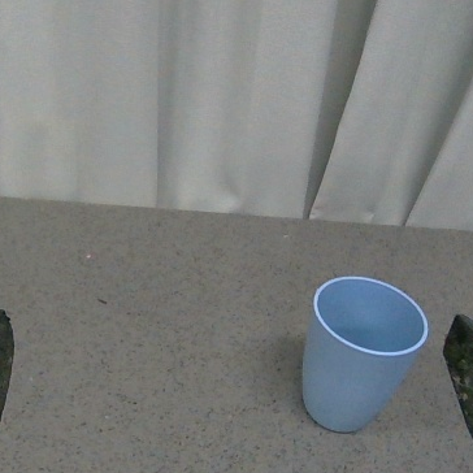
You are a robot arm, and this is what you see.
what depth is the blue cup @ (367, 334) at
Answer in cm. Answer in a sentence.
Relative to the camera, the blue cup @ (367, 334) sits at a depth of 41.6 cm.
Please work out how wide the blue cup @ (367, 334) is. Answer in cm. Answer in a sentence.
The span of the blue cup @ (367, 334) from edge to edge is 7.1 cm.
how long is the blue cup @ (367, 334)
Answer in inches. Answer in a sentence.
Based on the photo, the length of the blue cup @ (367, 334) is estimated at 4.6 in.
